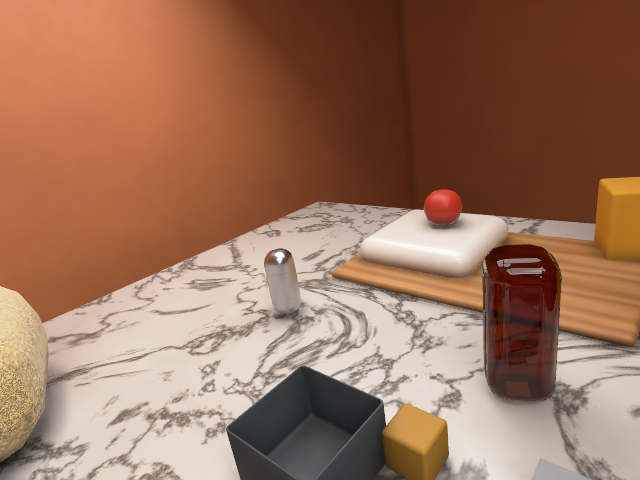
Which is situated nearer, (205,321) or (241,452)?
(241,452)

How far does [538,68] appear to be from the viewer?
212.0 centimetres

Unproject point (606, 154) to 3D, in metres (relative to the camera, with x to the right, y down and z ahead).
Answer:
(1.430, -0.427, 2.060)

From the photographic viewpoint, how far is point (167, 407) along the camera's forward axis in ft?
2.230

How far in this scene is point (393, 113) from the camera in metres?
2.570

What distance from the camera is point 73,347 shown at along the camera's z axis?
35.89 inches

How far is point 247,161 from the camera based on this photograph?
1773mm

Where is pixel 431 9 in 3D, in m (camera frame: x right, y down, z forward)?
(0.637, -1.317, 2.358)

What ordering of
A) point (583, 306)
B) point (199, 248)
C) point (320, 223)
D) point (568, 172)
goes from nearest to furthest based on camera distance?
1. point (583, 306)
2. point (320, 223)
3. point (199, 248)
4. point (568, 172)

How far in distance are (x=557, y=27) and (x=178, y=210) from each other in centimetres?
197.8

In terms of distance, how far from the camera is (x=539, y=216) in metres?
2.373

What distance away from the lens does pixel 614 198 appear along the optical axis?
0.833m

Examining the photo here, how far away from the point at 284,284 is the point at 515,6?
2.067 meters

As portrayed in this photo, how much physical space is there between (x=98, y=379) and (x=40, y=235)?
67.3 centimetres

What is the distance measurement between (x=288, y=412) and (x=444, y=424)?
0.210 meters

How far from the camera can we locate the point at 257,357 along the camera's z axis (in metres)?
0.774

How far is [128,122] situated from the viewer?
4.541 ft

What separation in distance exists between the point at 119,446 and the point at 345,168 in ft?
6.104

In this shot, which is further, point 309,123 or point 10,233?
point 309,123

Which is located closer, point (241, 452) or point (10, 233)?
point (241, 452)

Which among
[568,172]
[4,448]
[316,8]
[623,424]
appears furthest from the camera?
[568,172]

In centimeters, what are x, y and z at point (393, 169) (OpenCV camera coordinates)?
(47.2, -45.2, 264.8)

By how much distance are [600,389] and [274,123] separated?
159.3cm
